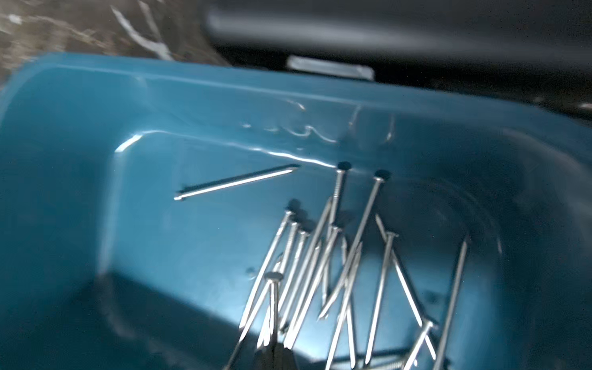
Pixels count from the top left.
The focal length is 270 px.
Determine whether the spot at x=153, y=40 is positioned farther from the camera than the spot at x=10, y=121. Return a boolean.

True

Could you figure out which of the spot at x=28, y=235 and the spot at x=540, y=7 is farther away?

The spot at x=28, y=235.

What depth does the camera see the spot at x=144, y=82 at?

~97mm.

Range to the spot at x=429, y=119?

~78mm.

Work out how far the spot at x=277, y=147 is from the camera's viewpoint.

~143mm.

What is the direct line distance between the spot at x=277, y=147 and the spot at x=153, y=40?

~107mm.

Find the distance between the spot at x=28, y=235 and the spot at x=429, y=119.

~194mm.

